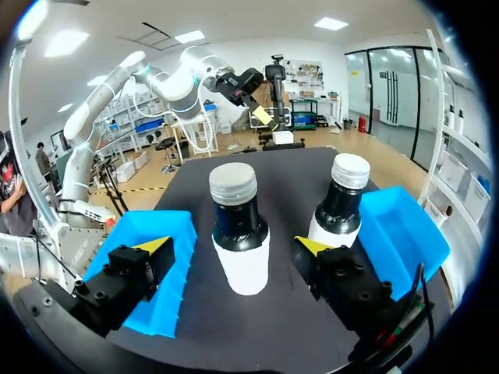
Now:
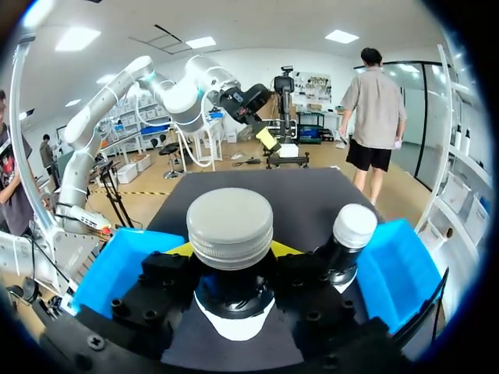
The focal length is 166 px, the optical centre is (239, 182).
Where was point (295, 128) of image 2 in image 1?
[288, 116]
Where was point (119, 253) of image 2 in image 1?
[126, 237]
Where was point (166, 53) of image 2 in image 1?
[155, 49]
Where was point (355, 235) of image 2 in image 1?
[352, 176]
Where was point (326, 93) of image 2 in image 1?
[318, 79]
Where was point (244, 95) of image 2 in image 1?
[238, 79]
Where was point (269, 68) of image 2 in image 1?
[259, 57]
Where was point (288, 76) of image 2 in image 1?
[278, 65]
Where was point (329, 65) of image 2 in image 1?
[319, 52]
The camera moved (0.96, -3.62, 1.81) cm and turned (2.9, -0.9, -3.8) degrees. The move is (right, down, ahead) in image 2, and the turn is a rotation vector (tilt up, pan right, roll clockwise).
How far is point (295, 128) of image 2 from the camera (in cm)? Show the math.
In image 1: (288, 116)
Lens distortion: too large to triangulate
Depth by eye: about 349.9 cm
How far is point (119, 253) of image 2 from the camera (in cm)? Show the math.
In image 1: (126, 237)
Lens distortion: too large to triangulate
Depth by eye: about 25.9 cm
